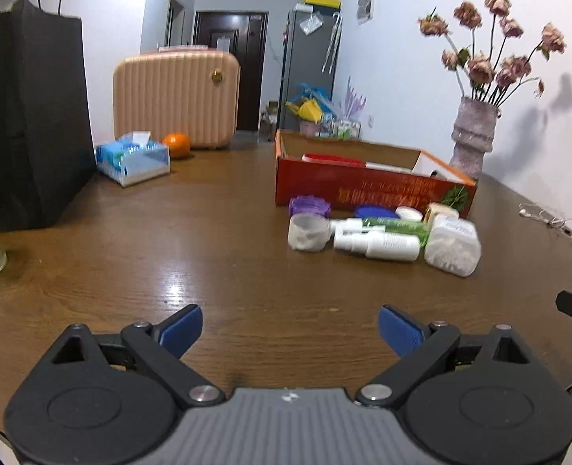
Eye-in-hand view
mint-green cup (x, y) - can't see any mint-green cup
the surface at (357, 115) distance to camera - 225.9 cm
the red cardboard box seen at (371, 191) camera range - 40.5 cm
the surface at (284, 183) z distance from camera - 39.9 cm
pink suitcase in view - 1
